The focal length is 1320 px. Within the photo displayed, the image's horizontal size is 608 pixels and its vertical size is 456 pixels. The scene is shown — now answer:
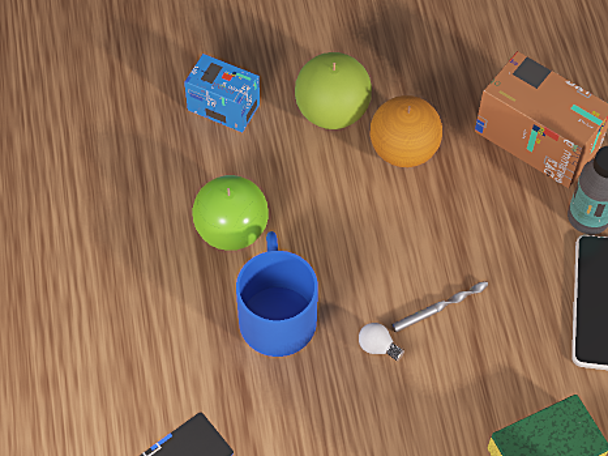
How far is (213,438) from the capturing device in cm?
125.6

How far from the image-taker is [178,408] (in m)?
1.272

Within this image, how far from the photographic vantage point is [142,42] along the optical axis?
149.1cm

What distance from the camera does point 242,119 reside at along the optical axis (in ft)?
4.624

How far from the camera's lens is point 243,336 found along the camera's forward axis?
51.40 inches

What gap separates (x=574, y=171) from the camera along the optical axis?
1371 mm

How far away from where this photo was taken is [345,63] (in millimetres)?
1386
